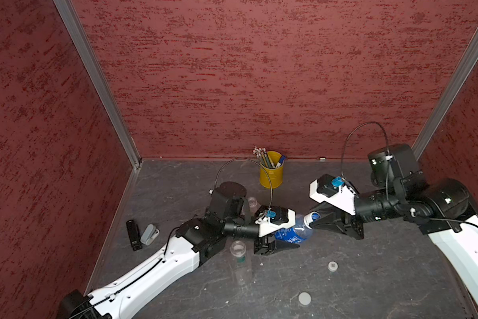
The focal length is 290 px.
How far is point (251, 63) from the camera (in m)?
0.93
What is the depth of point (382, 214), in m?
0.52
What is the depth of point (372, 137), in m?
1.18
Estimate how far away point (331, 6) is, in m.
0.80
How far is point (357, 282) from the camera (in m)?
0.90
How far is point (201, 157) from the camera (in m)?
1.26
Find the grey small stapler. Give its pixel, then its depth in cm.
(151, 233), 97.1 cm
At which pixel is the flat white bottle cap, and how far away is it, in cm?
(305, 298), 86.7 cm
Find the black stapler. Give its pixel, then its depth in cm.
(133, 232), 97.1 cm
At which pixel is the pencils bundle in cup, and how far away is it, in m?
(263, 155), 1.016 m
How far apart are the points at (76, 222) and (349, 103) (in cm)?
99.4
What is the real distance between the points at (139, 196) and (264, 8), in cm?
79.3
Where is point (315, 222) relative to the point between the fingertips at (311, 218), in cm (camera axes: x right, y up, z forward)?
0.4, -0.4, -2.9
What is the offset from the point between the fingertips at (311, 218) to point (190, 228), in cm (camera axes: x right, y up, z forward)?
-24.7, -1.3, -5.1
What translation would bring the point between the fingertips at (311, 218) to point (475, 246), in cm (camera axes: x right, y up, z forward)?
19.4, -1.5, -21.4
